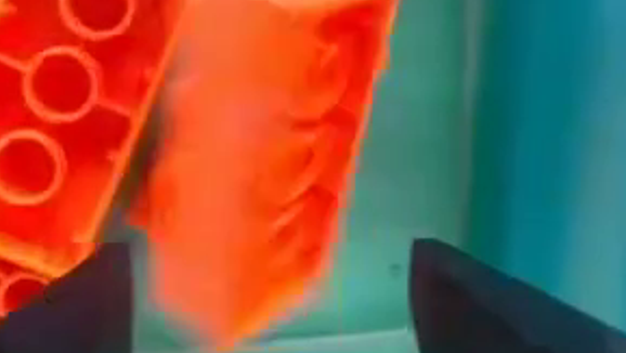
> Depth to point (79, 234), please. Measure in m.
0.130 metres
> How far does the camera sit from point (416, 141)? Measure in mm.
192 millimetres
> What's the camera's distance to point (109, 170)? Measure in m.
0.128 metres
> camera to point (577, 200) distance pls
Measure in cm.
16.4 centimetres
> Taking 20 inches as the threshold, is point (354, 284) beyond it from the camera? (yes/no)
no
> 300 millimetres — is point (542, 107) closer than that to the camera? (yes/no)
yes
